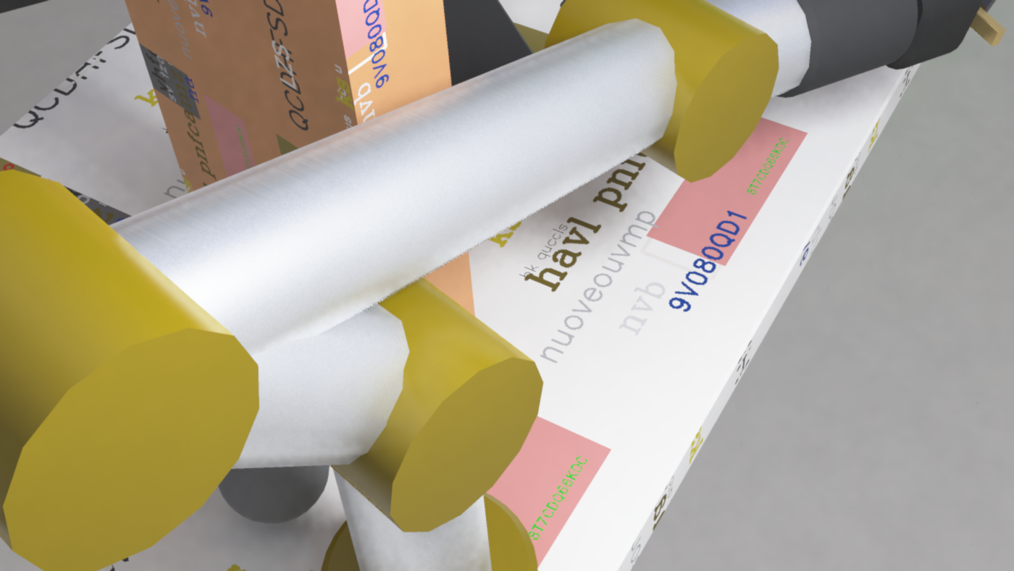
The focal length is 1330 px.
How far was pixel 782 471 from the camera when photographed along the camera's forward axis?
157.6 cm

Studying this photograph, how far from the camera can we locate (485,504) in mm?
639

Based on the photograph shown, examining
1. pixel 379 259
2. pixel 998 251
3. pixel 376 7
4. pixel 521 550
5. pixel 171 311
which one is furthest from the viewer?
pixel 998 251

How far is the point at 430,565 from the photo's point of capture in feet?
1.823

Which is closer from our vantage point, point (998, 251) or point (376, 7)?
point (376, 7)

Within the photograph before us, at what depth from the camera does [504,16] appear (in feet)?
3.014

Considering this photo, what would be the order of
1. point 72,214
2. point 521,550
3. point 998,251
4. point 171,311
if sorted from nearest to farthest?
point 171,311, point 72,214, point 521,550, point 998,251

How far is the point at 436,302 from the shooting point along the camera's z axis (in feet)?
1.605

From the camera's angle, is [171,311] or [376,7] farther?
[376,7]

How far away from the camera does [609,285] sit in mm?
770

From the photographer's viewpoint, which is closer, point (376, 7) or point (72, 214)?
point (72, 214)

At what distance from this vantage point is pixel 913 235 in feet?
5.930

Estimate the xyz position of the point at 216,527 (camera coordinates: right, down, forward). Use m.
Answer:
(-0.148, 0.123, 0.678)

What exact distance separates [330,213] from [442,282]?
0.888 feet

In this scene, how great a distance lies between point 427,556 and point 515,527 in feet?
0.292

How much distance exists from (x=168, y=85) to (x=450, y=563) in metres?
0.295

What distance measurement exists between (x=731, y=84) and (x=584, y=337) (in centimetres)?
19.0

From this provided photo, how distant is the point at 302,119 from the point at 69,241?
0.258m

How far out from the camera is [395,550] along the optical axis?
545 mm

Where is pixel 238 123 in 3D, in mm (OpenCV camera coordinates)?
(-132, -80, 654)

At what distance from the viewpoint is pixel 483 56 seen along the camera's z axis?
892mm

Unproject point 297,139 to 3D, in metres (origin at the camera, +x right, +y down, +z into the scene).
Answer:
(-0.098, -0.068, 0.618)

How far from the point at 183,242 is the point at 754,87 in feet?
1.109
